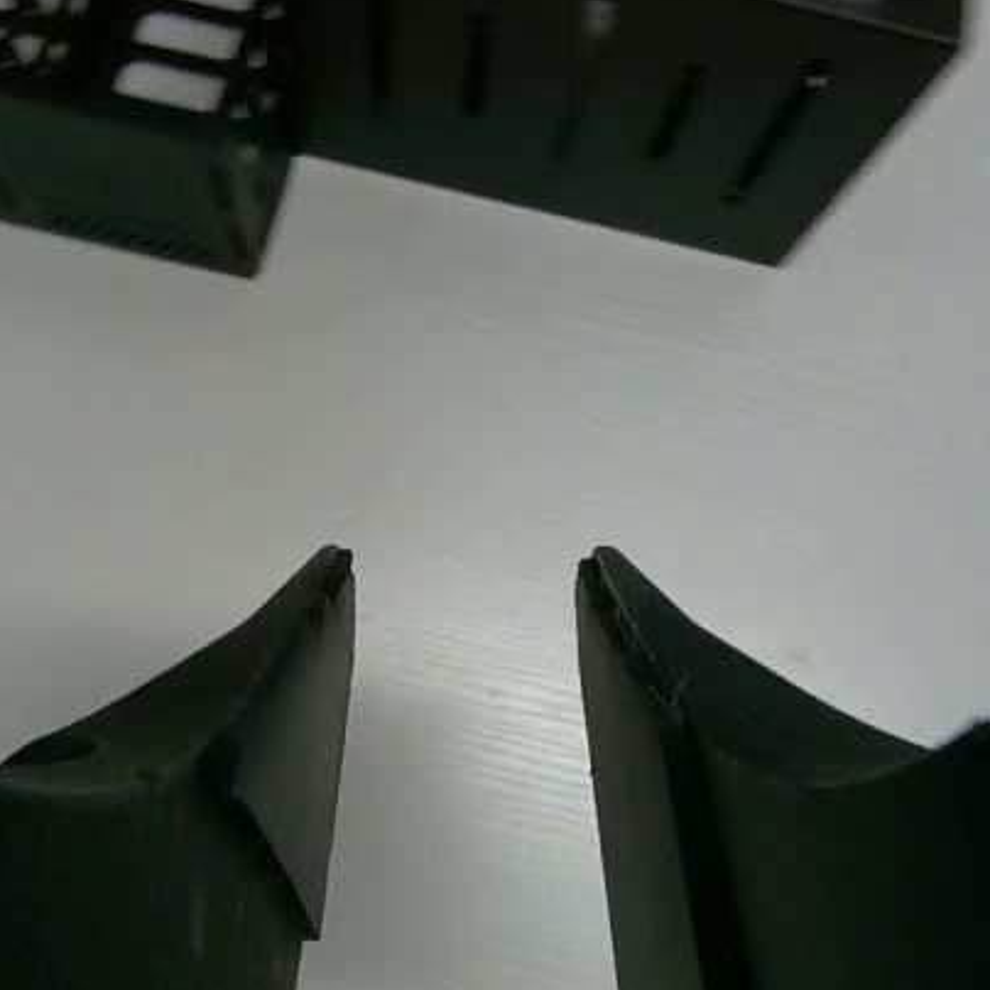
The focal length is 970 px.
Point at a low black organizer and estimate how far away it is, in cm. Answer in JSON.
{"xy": [606, 57], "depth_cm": 27.2}
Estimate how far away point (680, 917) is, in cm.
7.6
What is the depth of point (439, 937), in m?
0.288
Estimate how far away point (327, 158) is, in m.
0.359
